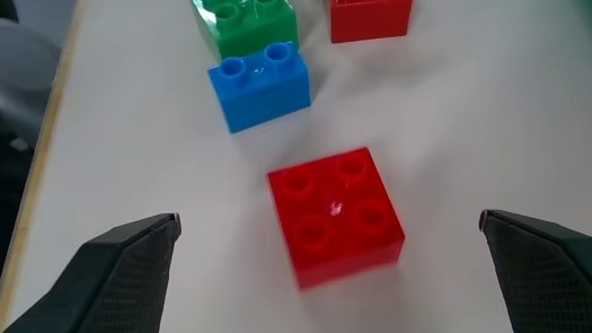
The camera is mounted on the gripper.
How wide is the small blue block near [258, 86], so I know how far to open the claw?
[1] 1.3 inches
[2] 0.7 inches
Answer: 1
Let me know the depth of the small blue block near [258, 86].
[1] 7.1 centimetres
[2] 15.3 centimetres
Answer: 2
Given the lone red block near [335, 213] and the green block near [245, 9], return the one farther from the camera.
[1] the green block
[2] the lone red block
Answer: 1
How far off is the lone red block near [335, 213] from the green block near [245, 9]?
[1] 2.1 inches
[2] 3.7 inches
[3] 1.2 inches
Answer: 2
